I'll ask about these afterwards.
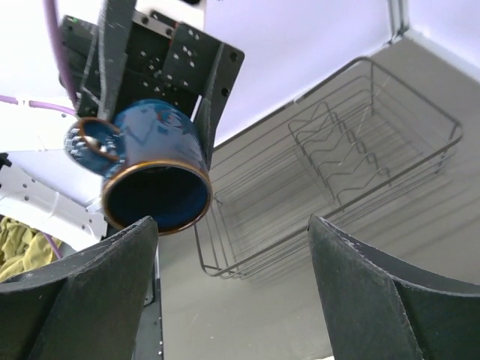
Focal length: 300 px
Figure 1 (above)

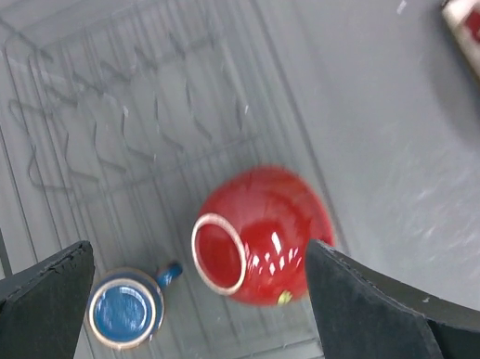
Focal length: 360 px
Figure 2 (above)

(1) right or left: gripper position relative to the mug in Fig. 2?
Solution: right
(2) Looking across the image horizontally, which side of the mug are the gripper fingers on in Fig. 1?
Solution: right
